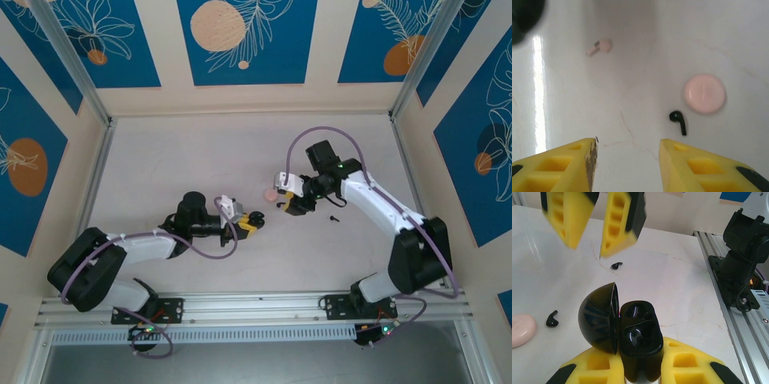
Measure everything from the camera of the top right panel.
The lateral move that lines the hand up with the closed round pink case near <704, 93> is 9 cm to the right.
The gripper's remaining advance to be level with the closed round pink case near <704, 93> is 12 cm.
